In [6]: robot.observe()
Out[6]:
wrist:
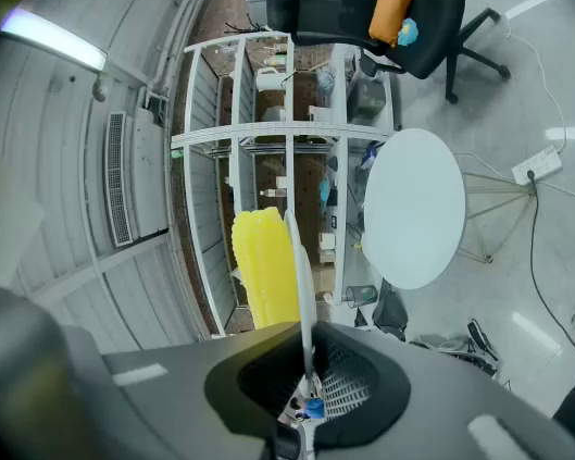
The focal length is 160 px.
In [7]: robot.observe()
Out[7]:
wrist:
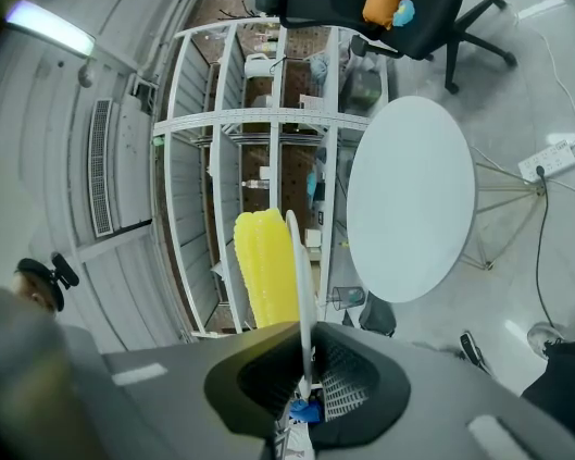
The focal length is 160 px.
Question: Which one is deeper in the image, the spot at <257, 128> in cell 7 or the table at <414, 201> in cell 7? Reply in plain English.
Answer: Between the table at <414, 201> in cell 7 and the spot at <257, 128> in cell 7, the greater distance from the camera belongs to the spot at <257, 128> in cell 7.

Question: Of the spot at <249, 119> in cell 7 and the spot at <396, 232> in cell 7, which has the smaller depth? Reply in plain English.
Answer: Depth-wise, of the spot at <249, 119> in cell 7 and the spot at <396, 232> in cell 7, the nearer is the spot at <396, 232> in cell 7.

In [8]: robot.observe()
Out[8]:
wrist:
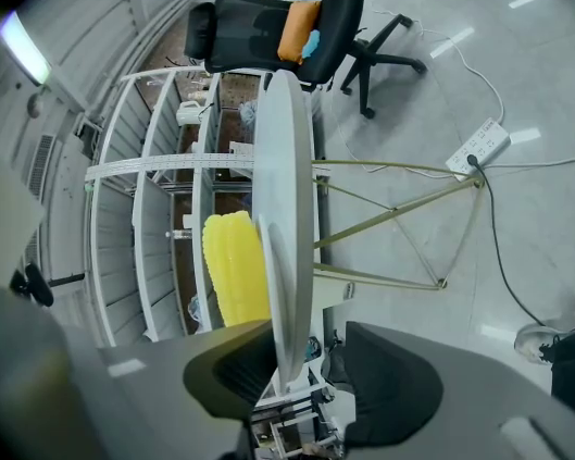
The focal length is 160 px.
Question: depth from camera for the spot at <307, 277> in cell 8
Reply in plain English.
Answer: The camera sees the spot at <307, 277> in cell 8 at a depth of 0.08 m.

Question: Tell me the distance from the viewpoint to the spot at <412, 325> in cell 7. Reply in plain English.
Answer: From where the picture was taken, the spot at <412, 325> in cell 7 is about 0.85 m away.

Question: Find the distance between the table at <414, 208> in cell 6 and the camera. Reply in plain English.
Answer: The table at <414, 208> in cell 6 sits 0.36 m from the camera.

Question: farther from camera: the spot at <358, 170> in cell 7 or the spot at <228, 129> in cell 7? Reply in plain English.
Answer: Of the spot at <358, 170> in cell 7 and the spot at <228, 129> in cell 7, the one sitting further away is the spot at <228, 129> in cell 7.

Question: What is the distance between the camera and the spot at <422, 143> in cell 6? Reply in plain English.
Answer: Measured from the camera, the spot at <422, 143> in cell 6 is 0.30 m away.

